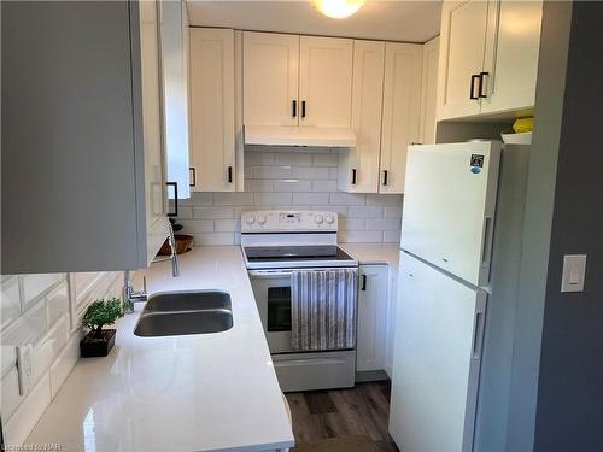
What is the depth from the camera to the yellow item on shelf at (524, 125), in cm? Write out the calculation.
Opposite edges: (512, 125), (534, 125)
Physical span across the line of sight ≈ 8.5 cm
Apparent span = 534 - 512 = 22 px
Focal length ≈ 430 px
Depth = focal length · physical span / apparent span = 430 · 8.5 / 22 = 166.1 cm
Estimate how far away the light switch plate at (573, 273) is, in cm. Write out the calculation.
Opposite edges: (575, 254), (572, 292)
Physical span across the line of sight ≈ 12.1 cm
Apparent span = √((575 - 572)² + (292 - 254)²) = 38 px
Depth = focal length · physical span / apparent span = 430 · 12.1 / 38 = 136.9 cm
